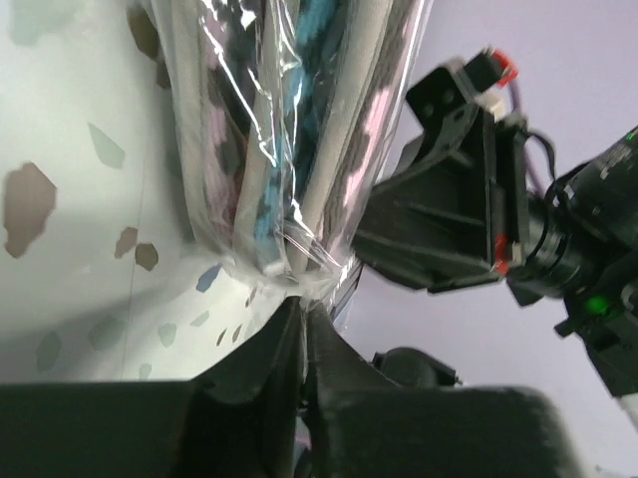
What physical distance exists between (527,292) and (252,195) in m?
0.217

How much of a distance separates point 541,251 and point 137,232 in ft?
0.705

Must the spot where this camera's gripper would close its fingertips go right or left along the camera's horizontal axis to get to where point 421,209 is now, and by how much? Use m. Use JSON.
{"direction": "right", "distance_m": 0.054}

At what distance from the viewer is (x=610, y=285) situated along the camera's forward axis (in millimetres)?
244

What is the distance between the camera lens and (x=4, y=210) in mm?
80

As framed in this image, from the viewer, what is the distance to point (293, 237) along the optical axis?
15.0cm

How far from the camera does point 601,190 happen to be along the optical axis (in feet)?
0.748

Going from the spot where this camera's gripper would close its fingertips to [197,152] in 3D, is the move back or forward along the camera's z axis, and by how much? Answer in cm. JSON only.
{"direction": "back", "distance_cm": 1.8}

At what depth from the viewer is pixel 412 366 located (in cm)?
37.0

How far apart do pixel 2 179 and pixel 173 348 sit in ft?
0.342

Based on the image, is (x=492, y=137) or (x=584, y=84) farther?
(x=584, y=84)

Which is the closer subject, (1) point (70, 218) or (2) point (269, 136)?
(1) point (70, 218)

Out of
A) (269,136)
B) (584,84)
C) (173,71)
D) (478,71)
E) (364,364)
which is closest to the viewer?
(364,364)

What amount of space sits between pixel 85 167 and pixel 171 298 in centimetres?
6.9

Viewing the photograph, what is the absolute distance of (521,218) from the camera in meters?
0.197

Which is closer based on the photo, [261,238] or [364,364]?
[364,364]

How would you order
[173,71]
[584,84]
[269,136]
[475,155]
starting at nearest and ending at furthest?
[173,71] → [269,136] → [475,155] → [584,84]

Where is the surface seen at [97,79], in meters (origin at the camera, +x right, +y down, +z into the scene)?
(-0.054, -0.038, 0.091)

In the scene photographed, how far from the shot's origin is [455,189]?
0.679 feet

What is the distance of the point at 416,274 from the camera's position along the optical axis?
0.206 m

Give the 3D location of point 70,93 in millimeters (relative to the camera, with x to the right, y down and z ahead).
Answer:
(-57, -33, 86)

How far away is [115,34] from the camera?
0.091m

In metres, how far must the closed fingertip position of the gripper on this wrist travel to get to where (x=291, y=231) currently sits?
0.029

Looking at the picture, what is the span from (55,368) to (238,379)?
0.218ft

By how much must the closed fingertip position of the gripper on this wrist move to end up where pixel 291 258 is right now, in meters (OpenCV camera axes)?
(-0.005, -0.018, 0.004)

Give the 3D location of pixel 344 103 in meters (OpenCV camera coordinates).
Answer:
(0.007, -0.048, 0.135)
